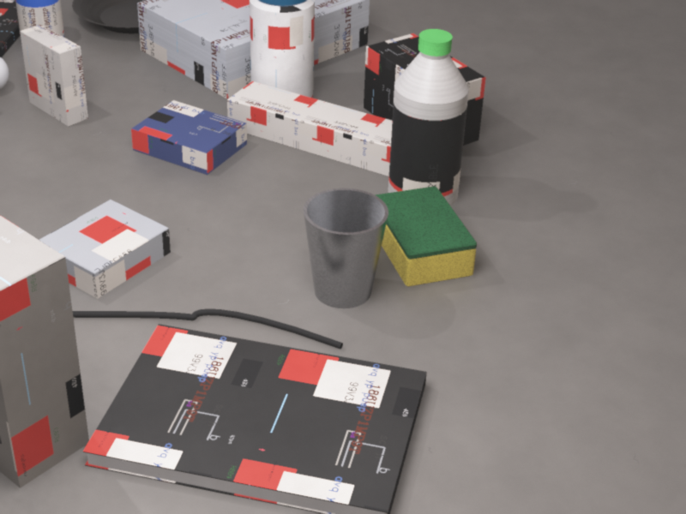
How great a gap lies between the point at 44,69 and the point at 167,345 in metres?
0.438

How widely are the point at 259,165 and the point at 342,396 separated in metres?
0.371

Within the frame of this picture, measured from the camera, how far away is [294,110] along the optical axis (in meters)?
1.226

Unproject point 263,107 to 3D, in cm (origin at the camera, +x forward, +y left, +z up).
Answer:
(122.9, 8.3, 15.6)

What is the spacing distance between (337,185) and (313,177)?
0.028 metres

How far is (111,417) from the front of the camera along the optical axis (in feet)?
2.860

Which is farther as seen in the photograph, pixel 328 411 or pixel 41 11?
pixel 41 11

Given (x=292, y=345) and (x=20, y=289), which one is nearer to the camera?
(x=20, y=289)

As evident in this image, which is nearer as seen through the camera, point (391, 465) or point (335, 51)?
point (391, 465)

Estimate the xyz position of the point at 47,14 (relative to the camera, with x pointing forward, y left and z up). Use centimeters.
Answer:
(136.3, 34.2, 28.1)

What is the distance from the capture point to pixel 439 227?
3.455 feet

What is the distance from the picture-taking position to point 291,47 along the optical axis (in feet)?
4.099

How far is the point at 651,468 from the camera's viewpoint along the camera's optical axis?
86.7 centimetres

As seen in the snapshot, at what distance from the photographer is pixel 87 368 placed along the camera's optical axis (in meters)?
0.938

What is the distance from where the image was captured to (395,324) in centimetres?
99.6

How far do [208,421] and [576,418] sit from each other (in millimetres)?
282

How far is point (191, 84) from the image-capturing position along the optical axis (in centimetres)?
134.2
